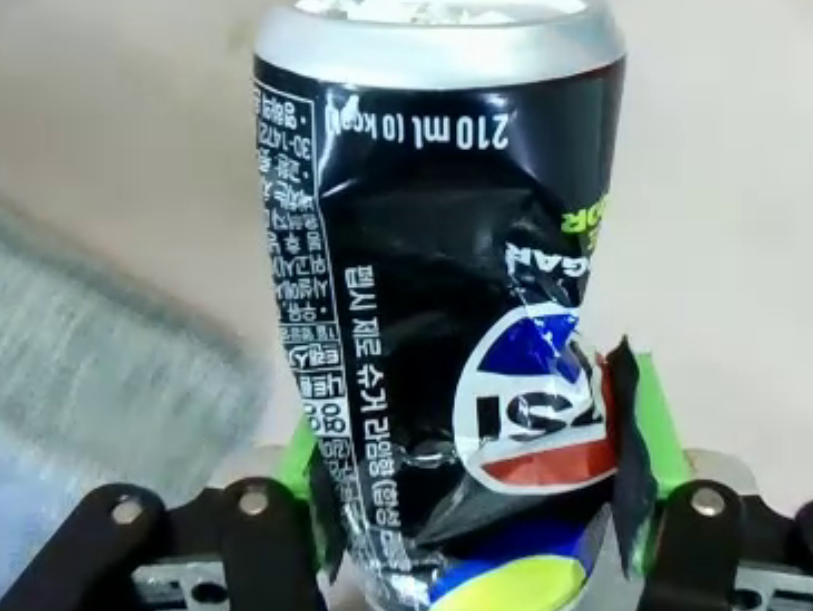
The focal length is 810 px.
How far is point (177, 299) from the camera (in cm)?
24.7
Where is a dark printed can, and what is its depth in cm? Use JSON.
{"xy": [439, 112], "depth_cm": 9.7}
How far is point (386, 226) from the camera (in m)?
0.104
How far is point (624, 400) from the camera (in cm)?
13.0
